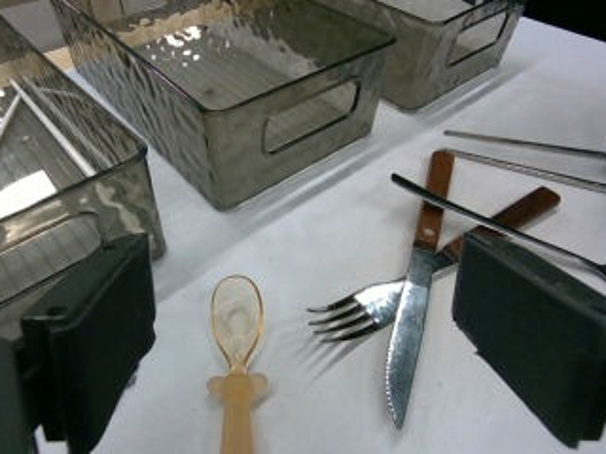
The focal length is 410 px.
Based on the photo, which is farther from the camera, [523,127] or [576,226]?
[523,127]

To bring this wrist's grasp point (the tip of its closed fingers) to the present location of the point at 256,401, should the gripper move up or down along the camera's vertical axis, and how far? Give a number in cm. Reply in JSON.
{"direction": "down", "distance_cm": 7.5}

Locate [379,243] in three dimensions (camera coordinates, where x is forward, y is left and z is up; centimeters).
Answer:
(25.9, -4.7, -1.0)

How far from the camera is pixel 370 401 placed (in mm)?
193

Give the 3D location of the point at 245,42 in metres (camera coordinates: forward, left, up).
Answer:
(0.410, 0.059, 0.187)

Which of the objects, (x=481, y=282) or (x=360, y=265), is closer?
(x=481, y=282)

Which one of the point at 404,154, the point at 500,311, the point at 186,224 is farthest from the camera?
the point at 404,154

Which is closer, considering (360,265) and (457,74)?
(360,265)

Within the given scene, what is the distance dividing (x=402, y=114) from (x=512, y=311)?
0.990 feet

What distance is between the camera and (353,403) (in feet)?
0.628

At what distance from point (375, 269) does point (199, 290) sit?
103 millimetres

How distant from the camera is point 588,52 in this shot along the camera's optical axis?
0.459 m

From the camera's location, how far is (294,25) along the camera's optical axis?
1.138 ft

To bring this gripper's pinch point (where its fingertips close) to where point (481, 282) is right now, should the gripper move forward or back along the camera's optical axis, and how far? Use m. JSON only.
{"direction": "back", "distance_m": 0.024}

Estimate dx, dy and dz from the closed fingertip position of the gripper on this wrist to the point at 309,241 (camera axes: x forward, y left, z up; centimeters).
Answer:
(14.3, -0.2, -0.2)

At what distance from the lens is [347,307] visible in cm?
22.6

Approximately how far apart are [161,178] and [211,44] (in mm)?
209

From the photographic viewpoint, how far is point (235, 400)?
181 millimetres

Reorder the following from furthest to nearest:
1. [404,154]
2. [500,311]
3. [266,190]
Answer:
[404,154] → [266,190] → [500,311]

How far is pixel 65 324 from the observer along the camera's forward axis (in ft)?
0.196

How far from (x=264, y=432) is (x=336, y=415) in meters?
0.033

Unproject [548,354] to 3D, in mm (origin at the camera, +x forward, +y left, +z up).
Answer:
(73, -42, -22)

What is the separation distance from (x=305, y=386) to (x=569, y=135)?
0.307 metres

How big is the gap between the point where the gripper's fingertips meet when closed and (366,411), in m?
0.113

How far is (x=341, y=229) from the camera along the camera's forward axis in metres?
0.264

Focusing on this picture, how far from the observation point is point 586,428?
0.069m

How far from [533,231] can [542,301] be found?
227 mm
